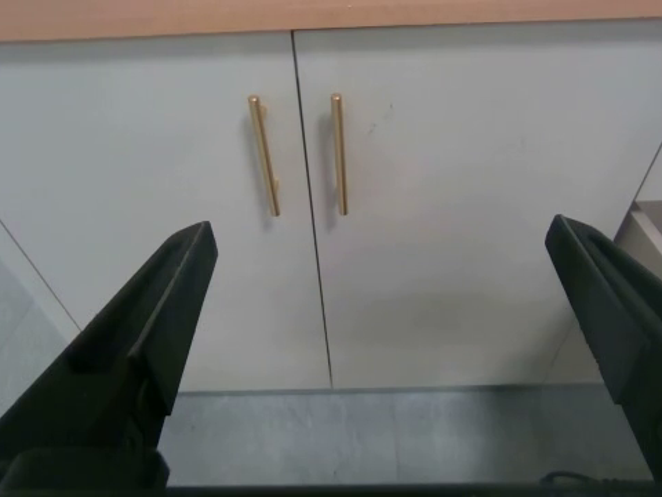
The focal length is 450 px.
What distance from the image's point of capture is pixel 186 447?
85.5 cm

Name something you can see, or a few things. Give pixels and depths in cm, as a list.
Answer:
- cabinet doors (311, 207): 54.1 cm

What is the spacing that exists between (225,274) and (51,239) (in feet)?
0.723

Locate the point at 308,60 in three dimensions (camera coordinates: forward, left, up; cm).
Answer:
(41.7, 2.2, 17.6)

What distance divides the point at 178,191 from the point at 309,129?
0.174m

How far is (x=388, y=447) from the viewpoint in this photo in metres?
0.837

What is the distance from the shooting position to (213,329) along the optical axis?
2.288 feet

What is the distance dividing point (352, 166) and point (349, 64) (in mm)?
114

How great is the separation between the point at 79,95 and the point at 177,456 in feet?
2.222

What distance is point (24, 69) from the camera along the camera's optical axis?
0.429m

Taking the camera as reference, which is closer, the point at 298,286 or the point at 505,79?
the point at 505,79

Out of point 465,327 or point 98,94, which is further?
point 465,327

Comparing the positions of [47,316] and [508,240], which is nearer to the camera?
[508,240]

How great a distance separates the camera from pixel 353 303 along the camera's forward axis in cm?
65.8

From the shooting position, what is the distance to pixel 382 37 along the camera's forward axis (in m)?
0.401

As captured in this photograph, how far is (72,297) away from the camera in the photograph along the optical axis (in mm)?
649

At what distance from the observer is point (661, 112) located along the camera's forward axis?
0.451m

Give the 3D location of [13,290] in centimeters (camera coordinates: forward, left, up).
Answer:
(62.8, 44.3, -5.9)
